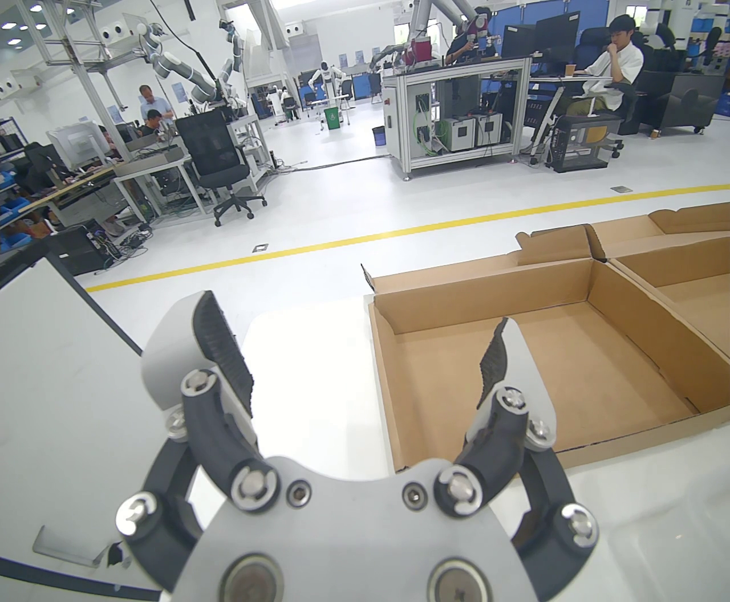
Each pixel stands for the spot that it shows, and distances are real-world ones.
[request] Find the distance between the spot at (x=243, y=291) and the spot at (x=615, y=81). Tell me briefly.
[reply] Straight line: 3.66 metres.
[request] Work out which of the spot at (x=280, y=471) and the spot at (x=357, y=214) is closer to the camera. Tell me briefly.
[reply] The spot at (x=280, y=471), it seems.
[request] How distant is the spot at (x=198, y=317) from the spot at (x=357, y=214)? Tell me briefly.
[reply] Around 2.48 metres.
[request] Tell which is farther away: the spot at (x=243, y=291) or the spot at (x=529, y=66). Tell me briefly.
[reply] The spot at (x=529, y=66) is further away.
[request] Give me the depth of the spot at (x=615, y=81). Tell me briefly.
[reply] Approximately 2.16 metres.
